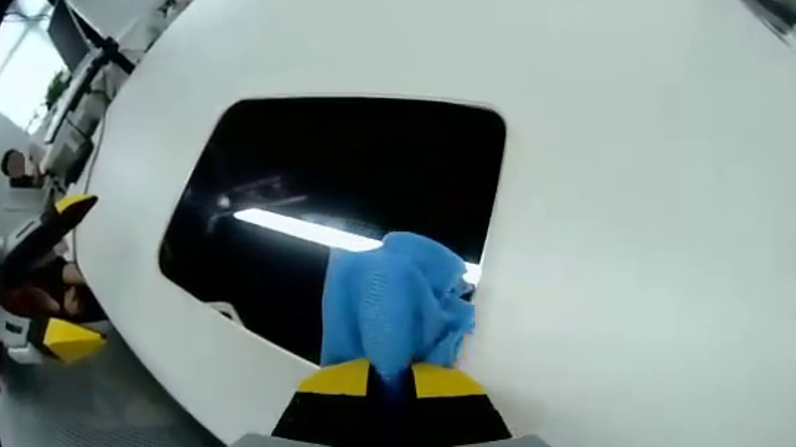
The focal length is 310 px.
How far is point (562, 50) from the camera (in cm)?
16.9
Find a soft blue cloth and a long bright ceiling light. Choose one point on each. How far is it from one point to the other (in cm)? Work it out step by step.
Soft blue cloth: at (395, 311), depth ≈ 10.6 cm
Long bright ceiling light: at (323, 235), depth ≈ 16.6 cm
Difference in the image plane ≈ 4.2 cm
Depth difference = 16.6 - 10.6 = 6.0 cm
Distance = sqrt(difference in the image plane^2 + depth difference^2) = sqrt(4.2^2 + 6.0^2) = 7.3 cm
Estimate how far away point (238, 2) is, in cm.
39.3
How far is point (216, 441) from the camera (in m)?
0.145
